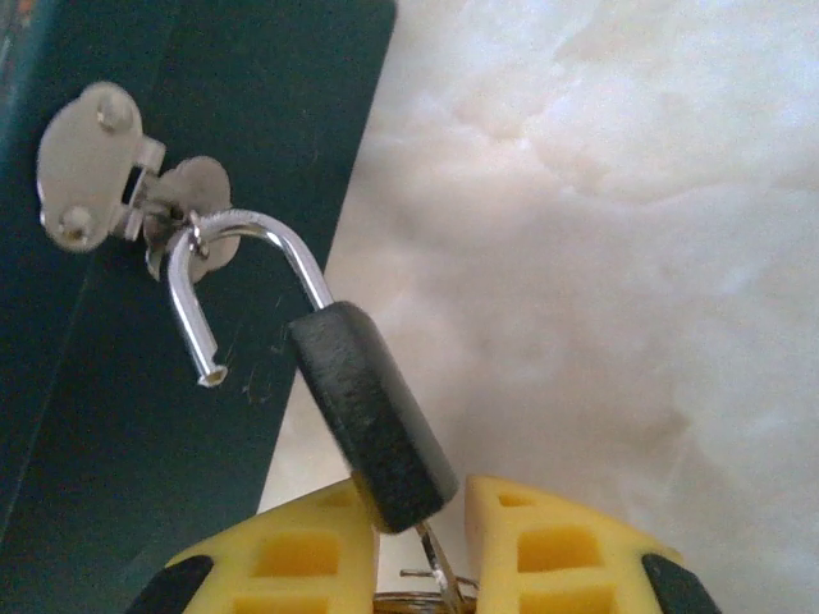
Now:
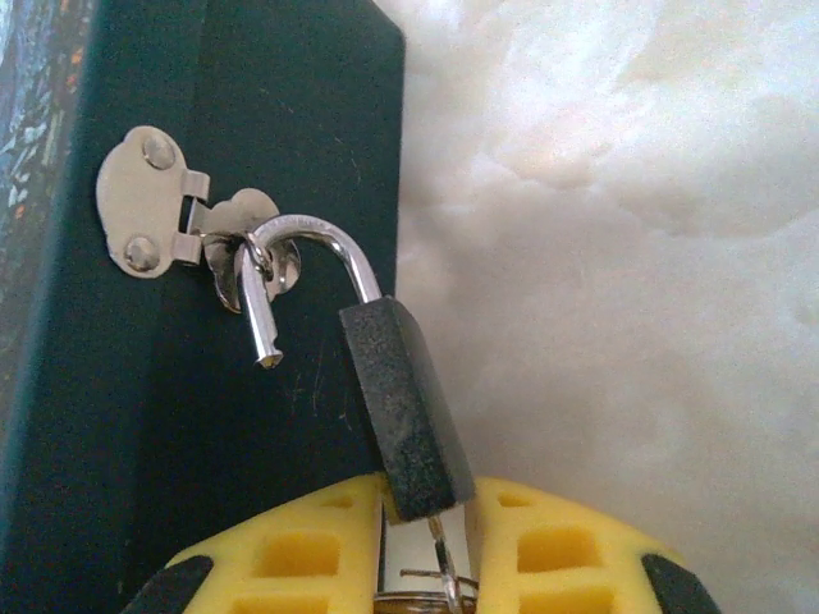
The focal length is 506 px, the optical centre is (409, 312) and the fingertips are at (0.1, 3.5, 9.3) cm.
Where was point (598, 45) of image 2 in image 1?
[545, 17]
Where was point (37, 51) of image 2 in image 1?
out of view
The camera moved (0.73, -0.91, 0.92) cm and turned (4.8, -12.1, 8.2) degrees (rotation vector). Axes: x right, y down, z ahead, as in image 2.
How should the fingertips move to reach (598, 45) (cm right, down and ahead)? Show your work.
Match in image 1: (545, 17)
Lens distortion: small
Without the rotation = (545, 17) rotated by (-4.8, 12.1, -8.2) degrees = (615, 28)
Shift in x = 615 − 598 = 17 px
Pixels from centre = 615 − 409 = 206 px
Depth = (focal length × move right − pixels from centre × move ahead) ÷ shift = (506 × 0.73 − 206 × 0.92) ÷ 17 = (369.38 − 189.52) ÷ 17 = 179.86 ÷ 17 = 10.6 cm
Right of the camera = (x − centre x) × depth ÷ focal length = (598 − 409) × 10.6 ÷ 506 = 4.0 cm
Down from the camera = (y − centre y) × depth ÷ focal length = (45 − 312) × 10.6 ÷ 506 = -5.6 cm
From the fingertips = (right, down, depth) − fingertips = (4.0, -5.6, 10.6) − (0.1, 3.5, 9.3) = (3.9, -9.1, 1.3) cm
Between the fingers? no
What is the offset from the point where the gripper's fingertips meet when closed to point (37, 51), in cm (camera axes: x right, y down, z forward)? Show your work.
Match in image 1: out of view, so can't triangulate
Depth ≈ 7.9 cm
Right of the camera = (x − centre x) × depth ÷ focal length = (37 − 409) × 7.9 ÷ 506 = -5.8 cm
Down from the camera = (y − centre y) × depth ÷ focal length = (51 − 312) × 7.9 ÷ 506 = -4.1 cm
From the fingertips = (right, down, depth) − fingertips = (-5.8, -4.1, 7.9) − (0.1, 3.5, 9.3) = (-5.9, -7.6, -1.4) cm
Between the fingers? no
